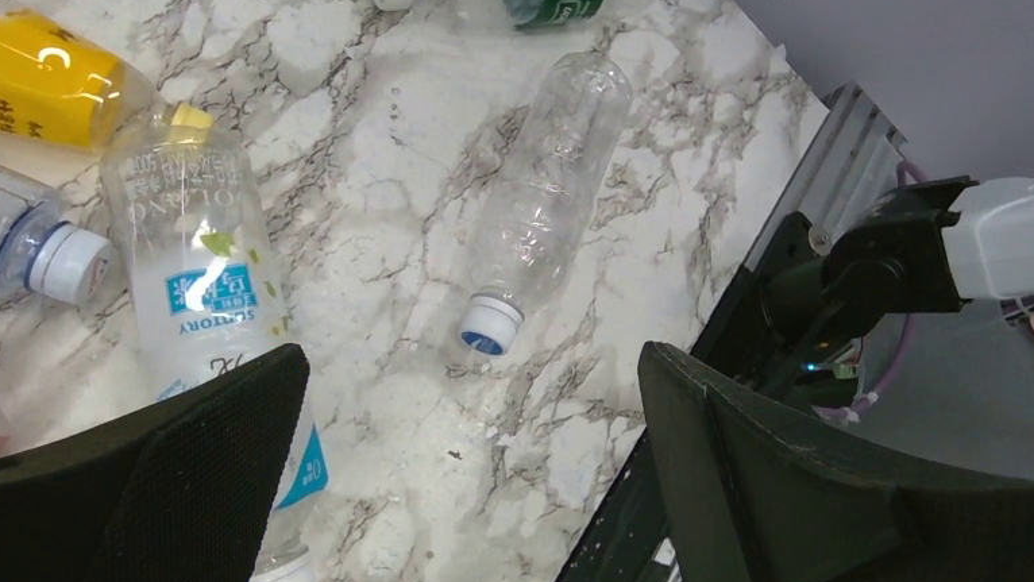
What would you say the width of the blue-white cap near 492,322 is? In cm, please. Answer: It's about 2.9 centimetres across.
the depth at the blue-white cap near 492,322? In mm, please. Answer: It's about 314 millimetres away.
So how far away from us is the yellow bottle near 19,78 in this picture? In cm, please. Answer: Approximately 24.5 centimetres.
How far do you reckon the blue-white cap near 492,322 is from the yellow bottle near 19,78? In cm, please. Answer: Approximately 23.7 centimetres.
